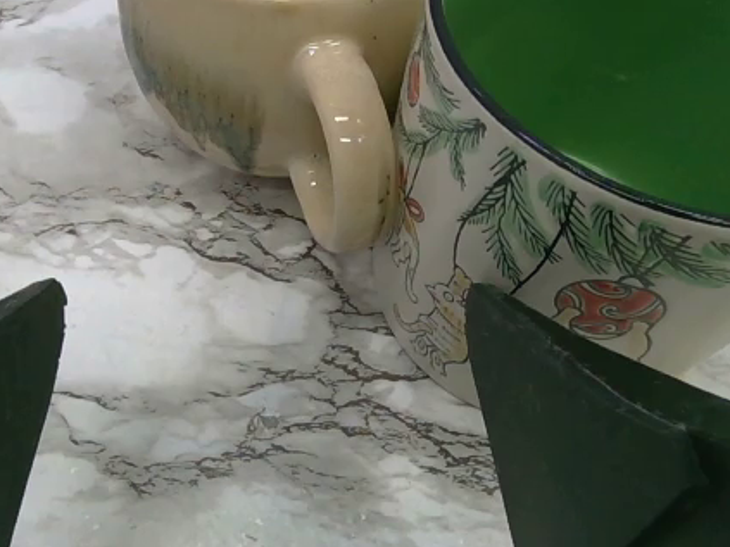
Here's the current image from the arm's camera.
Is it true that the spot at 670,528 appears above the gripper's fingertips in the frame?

No.

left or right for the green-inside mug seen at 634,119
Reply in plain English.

Relative to the gripper, the green-inside mug seen at 634,119 is on the right.

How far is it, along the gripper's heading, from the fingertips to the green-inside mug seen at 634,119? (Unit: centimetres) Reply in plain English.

Projected onto the approach axis, the distance from the fingertips to the green-inside mug seen at 634,119 comes to 6.8cm.

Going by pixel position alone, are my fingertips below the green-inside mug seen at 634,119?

Yes.

